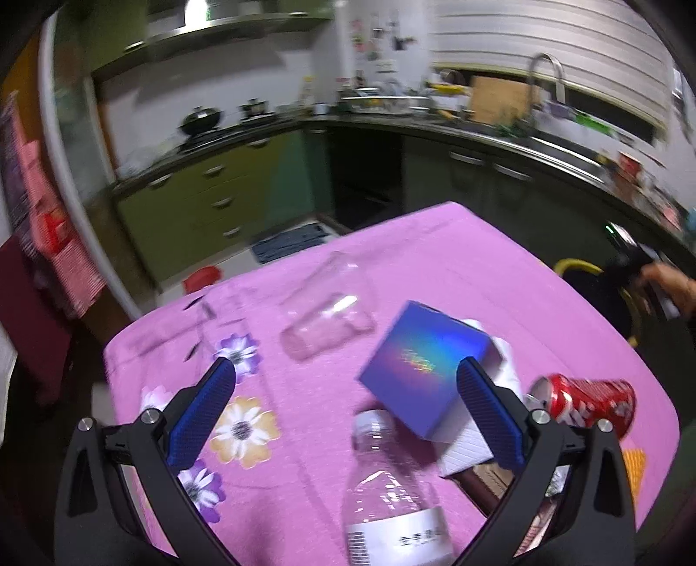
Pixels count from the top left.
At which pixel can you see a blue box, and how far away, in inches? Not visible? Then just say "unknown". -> (429,364), 6.7 in
